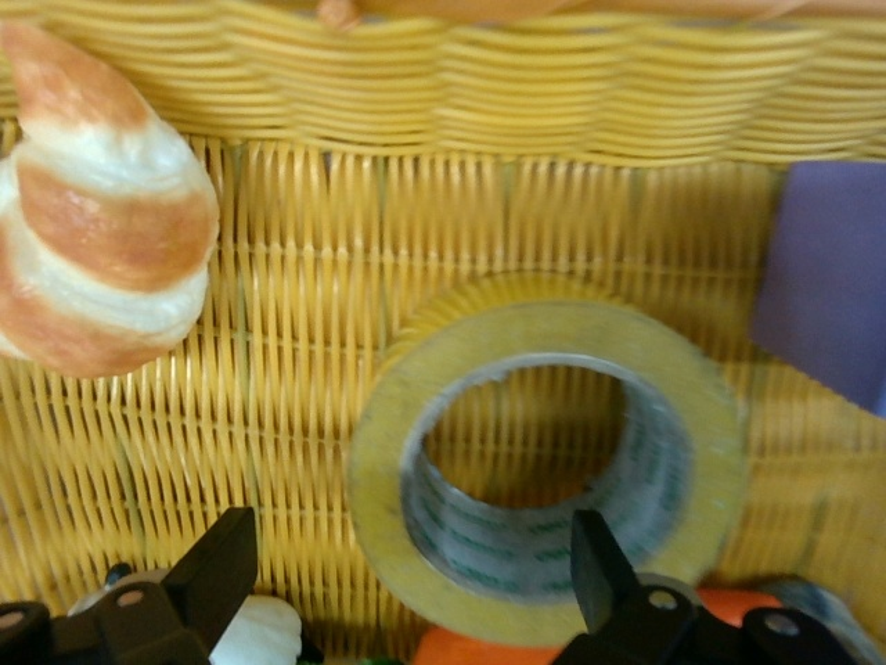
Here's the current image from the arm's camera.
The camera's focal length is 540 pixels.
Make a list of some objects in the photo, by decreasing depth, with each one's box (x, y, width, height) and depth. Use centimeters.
1. white plush toy: [68, 569, 234, 96]; 20.0 cm
2. yellow wicker basket: [0, 0, 886, 657]; 17.5 cm
3. yellow tape roll: [349, 274, 396, 372]; 16.1 cm
4. purple block: [752, 162, 134, 255]; 15.3 cm
5. croissant bread: [0, 21, 219, 356]; 12.8 cm

